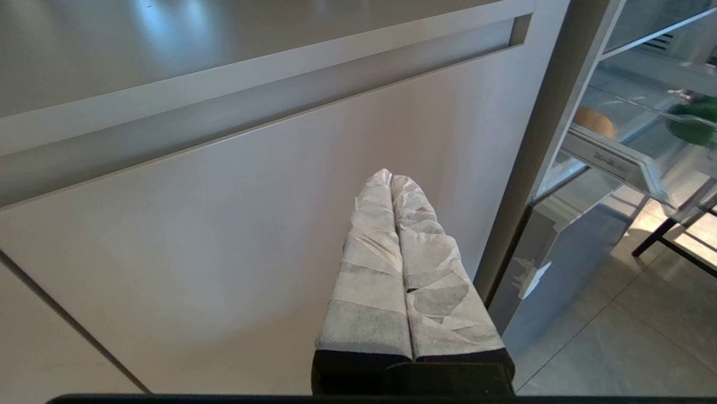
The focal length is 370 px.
(1) What's the distance to the spot at pixel (326, 114) from the camera position?
Solution: 29.5 centimetres.
(2) Tell me how far into the scene the spot at pixel (343, 76) sits, measured from the camera.
Solution: 29.4 centimetres.
(3) distance from camera to the beige cabinet door @ (224, 235)?
Solution: 30.5 centimetres.
